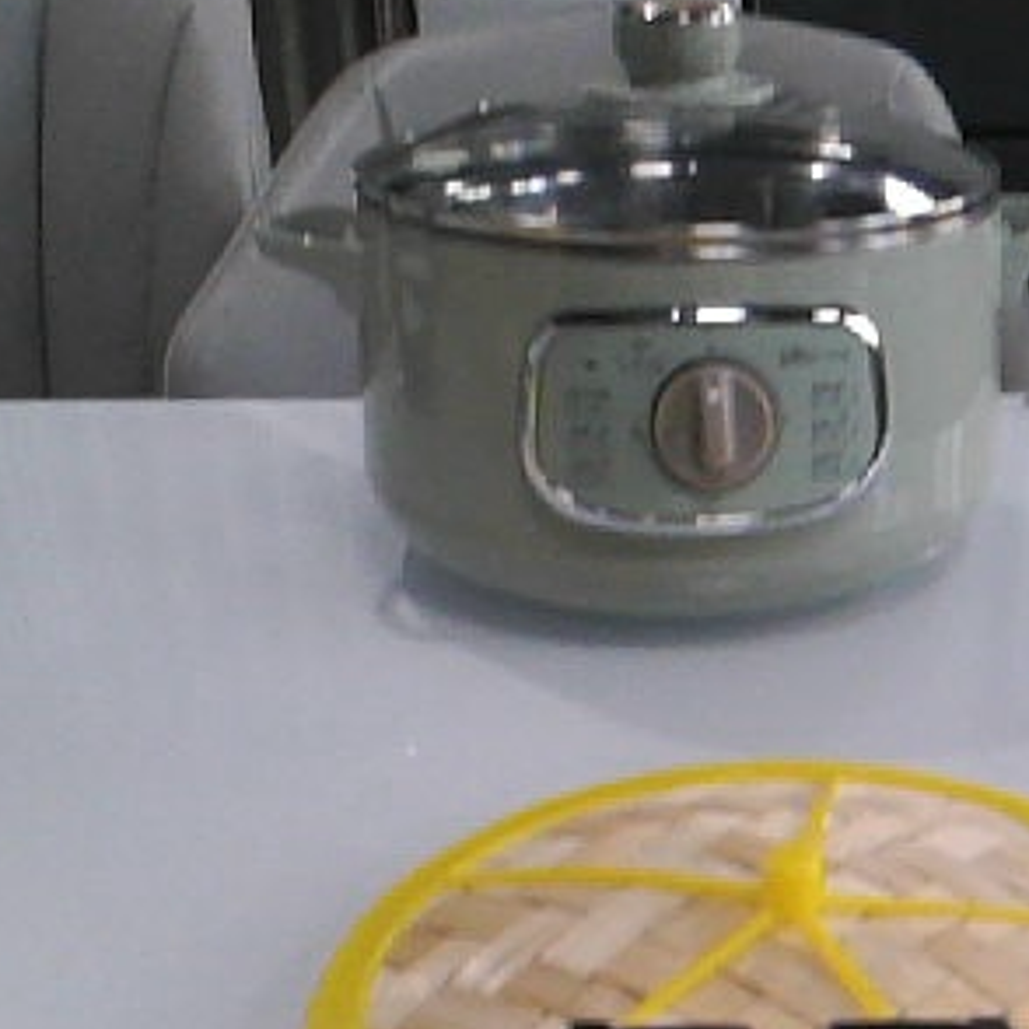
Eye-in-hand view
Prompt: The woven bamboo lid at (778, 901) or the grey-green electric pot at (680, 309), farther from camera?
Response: The grey-green electric pot.

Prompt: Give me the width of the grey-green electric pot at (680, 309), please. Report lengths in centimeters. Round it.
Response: 24 cm.

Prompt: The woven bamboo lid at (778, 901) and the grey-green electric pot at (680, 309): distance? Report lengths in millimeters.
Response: 233 mm.

